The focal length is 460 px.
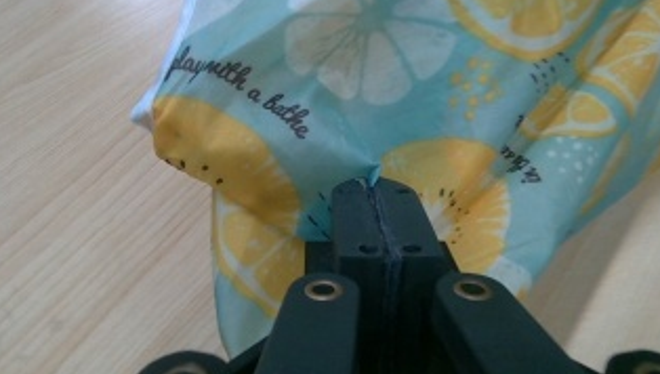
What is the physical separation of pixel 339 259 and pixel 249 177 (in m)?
0.037

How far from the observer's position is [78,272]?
19.4cm

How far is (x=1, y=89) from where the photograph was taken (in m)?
0.283

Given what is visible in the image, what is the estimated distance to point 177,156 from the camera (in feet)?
0.345

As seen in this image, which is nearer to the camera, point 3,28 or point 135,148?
point 135,148

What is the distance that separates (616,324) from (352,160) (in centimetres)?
10.8

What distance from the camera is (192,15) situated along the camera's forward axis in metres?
0.109

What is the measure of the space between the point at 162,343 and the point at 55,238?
82 mm

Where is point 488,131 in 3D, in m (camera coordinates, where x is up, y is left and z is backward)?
(0.017, -0.047, -0.137)

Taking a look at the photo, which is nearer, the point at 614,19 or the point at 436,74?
the point at 436,74

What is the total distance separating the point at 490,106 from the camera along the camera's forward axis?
0.140 meters

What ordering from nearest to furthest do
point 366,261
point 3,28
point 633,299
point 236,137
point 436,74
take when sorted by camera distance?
point 366,261, point 236,137, point 436,74, point 633,299, point 3,28

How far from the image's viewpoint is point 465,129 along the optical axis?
5.09 inches

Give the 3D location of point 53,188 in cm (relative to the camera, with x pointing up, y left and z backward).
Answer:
(-0.1, 13.9, -22.5)

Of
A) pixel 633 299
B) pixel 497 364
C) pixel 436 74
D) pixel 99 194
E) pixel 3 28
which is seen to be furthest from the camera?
pixel 3 28

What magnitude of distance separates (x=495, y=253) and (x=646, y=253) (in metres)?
0.083

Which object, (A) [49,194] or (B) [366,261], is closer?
(B) [366,261]

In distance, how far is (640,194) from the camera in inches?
6.80

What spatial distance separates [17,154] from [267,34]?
212 mm

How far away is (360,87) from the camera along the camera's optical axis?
4.69 inches

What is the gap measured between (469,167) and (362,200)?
0.042 m

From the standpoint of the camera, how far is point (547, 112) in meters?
0.149

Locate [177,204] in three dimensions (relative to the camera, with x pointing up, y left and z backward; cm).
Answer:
(-0.8, 6.9, -20.5)
